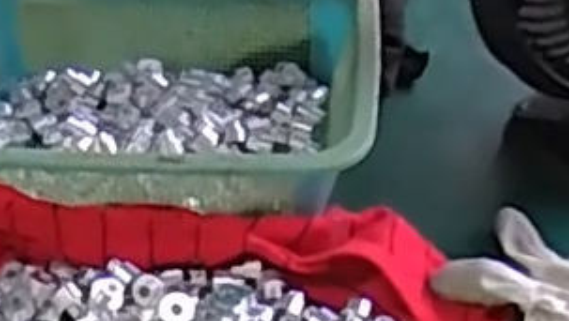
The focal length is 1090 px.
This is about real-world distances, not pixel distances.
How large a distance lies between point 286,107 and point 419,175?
0.318ft

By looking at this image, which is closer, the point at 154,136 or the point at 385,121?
the point at 154,136

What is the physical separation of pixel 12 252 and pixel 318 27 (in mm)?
248

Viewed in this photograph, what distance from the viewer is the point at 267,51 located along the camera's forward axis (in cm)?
70.8

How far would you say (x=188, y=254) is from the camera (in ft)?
1.888

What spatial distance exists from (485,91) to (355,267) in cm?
20.9

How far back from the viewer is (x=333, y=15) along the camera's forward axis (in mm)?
693

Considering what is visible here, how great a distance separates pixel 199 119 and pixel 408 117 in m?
0.149

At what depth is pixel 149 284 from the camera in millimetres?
555

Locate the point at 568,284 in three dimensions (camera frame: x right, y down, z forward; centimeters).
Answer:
(14.4, 6.4, 57.9)

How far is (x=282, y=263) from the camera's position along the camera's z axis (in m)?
0.573

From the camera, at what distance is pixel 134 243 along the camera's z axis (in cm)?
57.3

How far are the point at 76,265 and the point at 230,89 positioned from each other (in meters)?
0.166

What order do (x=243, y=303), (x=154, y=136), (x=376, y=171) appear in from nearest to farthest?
1. (x=243, y=303)
2. (x=154, y=136)
3. (x=376, y=171)

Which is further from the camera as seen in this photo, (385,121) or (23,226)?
(385,121)

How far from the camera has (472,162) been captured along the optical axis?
704 millimetres

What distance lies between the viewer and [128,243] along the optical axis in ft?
1.879

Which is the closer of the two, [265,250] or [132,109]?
[265,250]

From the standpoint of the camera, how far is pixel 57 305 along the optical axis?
55.2 cm

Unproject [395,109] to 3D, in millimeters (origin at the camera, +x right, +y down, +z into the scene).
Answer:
(72, -33, 733)

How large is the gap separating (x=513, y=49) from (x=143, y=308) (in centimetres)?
23.6

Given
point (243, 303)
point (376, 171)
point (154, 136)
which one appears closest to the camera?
point (243, 303)

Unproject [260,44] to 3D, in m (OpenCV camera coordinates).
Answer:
(-0.016, -0.075, 0.711)
